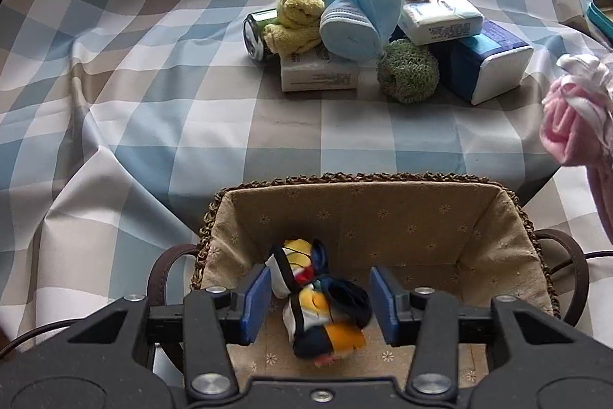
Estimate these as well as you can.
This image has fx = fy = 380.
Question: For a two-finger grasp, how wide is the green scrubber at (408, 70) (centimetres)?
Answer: To grasp the green scrubber at (408, 70), the gripper must open about 6 cm.

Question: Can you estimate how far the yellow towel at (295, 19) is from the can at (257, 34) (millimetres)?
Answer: Taking depth into account, the can at (257, 34) and the yellow towel at (295, 19) are 55 mm apart.

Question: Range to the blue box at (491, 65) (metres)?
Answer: The blue box at (491, 65) appears at a camera distance of 0.32 m.

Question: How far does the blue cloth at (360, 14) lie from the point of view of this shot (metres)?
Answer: Seen from the camera, the blue cloth at (360, 14) lies at a depth of 0.30 m.

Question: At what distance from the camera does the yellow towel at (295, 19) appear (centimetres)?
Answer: The camera is separated from the yellow towel at (295, 19) by 33 cm.

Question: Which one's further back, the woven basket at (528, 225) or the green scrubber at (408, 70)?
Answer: Between the woven basket at (528, 225) and the green scrubber at (408, 70), the one lying at greater depth is the green scrubber.

